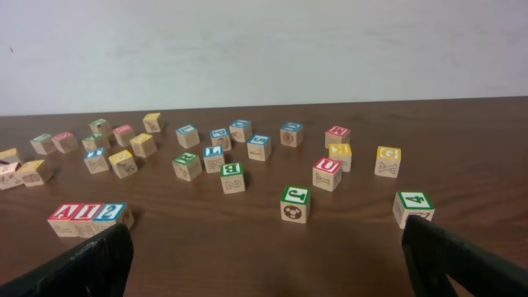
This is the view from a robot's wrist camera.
[request] From the viewpoint of someone looking back toward the camera, is the yellow block at (388, 153) right of the red-edged block at (61, 215)?
[reply] No.
[request] Sweeping the wooden block at (295, 196) closer to the red-edged block at (61, 215): fingers go on which side of the wooden block at (295, 196), right or left, in the camera view?
[reply] Right.
[request] If the image were displayed upside down on a monitor, which of the red-edged block at (61, 215) or the yellow block at (388, 153) would a viewer see further down the screen?
[reply] The yellow block.
[request] If the robot clears objects from left to right in the image, which does it pick first, the wooden block at (295, 196) or the yellow block at (388, 153)?
[reply] The wooden block.
